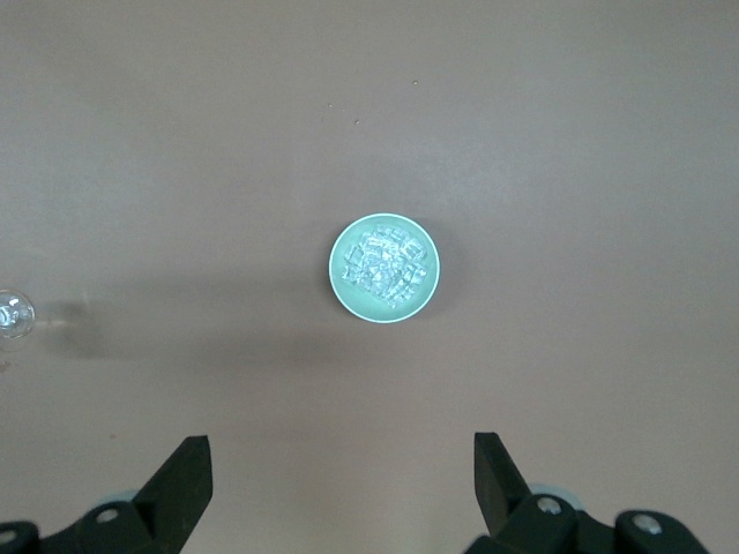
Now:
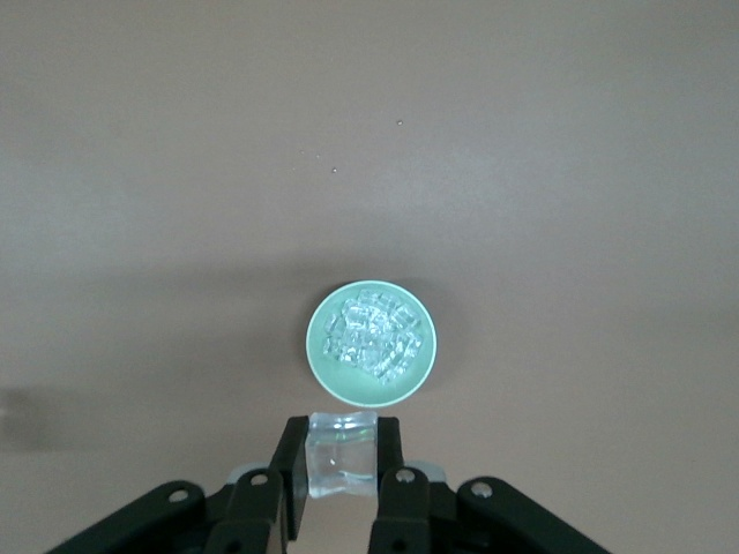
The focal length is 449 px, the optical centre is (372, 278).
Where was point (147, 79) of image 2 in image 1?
[200, 36]
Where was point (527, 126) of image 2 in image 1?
[524, 89]
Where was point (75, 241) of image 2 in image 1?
[132, 176]
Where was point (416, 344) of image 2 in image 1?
[421, 273]
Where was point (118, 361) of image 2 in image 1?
[164, 282]
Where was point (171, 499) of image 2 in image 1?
on the gripper
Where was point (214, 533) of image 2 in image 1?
on the gripper
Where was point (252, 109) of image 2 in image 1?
[289, 65]
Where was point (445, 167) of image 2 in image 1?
[452, 123]
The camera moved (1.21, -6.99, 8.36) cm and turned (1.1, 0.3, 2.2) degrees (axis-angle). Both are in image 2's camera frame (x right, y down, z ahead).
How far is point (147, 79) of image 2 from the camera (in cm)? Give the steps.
Match in image 1: (200, 36)
Lens distortion: small
With the camera's turn undone = (200, 36) rotated by (-1.1, -0.3, -2.2) degrees = (190, 53)
Shift in x = 190 - 147 = 43 px
Pixels from centre = 190 - 372 = -182 px
Depth = (focal length · move right - pixels from centre · move ahead) / shift = (449 · 1.21 - (-182) · 8.36) / 43 = (543.29 - (-1521.52)) / 43 = 2064.81 / 43 = 48.0 cm
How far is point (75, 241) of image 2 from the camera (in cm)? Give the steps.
Match in image 1: (132, 176)
Lens distortion: small
With the camera's turn undone = (132, 176) rotated by (-1.1, -0.3, -2.2) degrees = (126, 194)
Shift in x = 126 - 75 = 51 px
Pixels from centre = 126 - 372 = -246 px
Depth = (focal length · move right - pixels from centre · move ahead) / shift = (449 · 1.21 - (-246) · 8.36) / 51 = (543.29 - (-2056.56)) / 51 = 2599.85 / 51 = 51.0 cm
